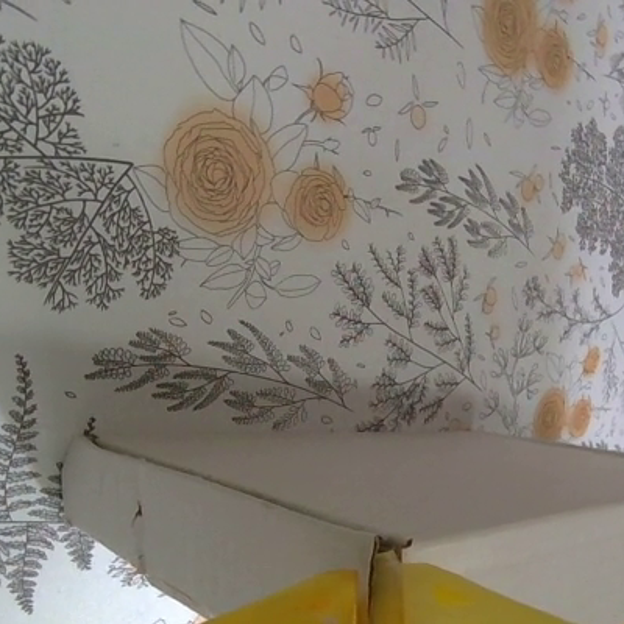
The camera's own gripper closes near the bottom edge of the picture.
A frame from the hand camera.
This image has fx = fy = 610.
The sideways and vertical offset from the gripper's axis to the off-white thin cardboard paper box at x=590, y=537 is 4.8 centimeters to the right and 2.1 centimeters down.
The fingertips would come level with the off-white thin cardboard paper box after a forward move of 3.8 centimeters.
